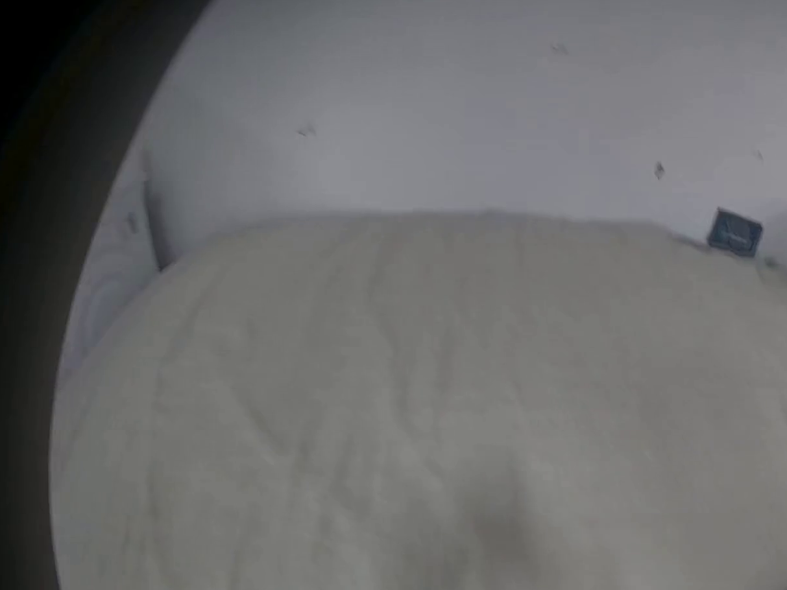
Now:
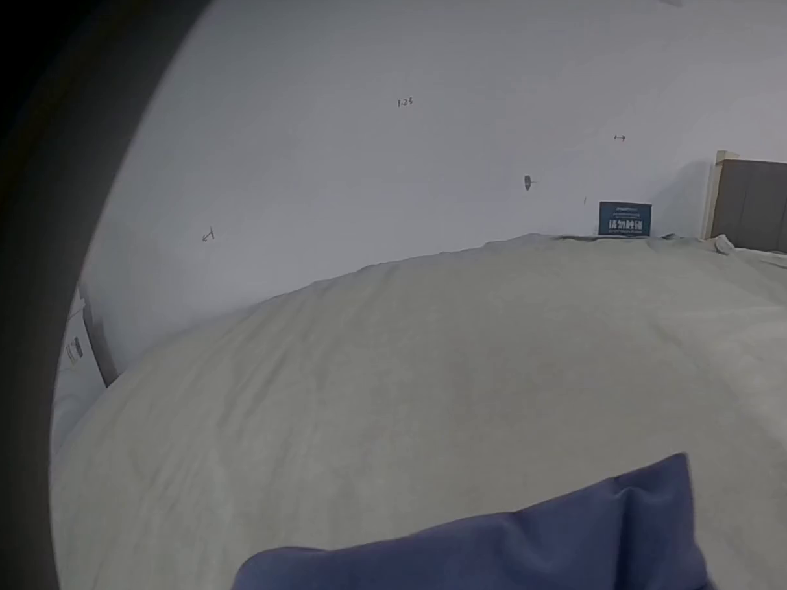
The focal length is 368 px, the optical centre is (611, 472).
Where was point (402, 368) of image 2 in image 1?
[601, 408]
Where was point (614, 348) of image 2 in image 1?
[762, 435]
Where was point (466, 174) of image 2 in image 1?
[604, 146]
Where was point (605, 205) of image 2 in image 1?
[721, 213]
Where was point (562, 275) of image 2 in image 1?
[703, 312]
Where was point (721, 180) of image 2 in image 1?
out of view
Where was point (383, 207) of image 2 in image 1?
[511, 153]
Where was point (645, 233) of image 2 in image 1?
[751, 253]
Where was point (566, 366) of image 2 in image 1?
[734, 450]
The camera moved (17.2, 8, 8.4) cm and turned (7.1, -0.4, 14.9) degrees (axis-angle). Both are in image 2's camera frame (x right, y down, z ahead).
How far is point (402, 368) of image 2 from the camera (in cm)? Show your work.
Match in image 1: (601, 408)
Lens distortion: too large to triangulate
Depth ≈ 29.3 cm
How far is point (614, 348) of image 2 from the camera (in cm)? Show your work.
Match in image 1: (762, 435)
Lens distortion: too large to triangulate
Depth ≈ 33.9 cm
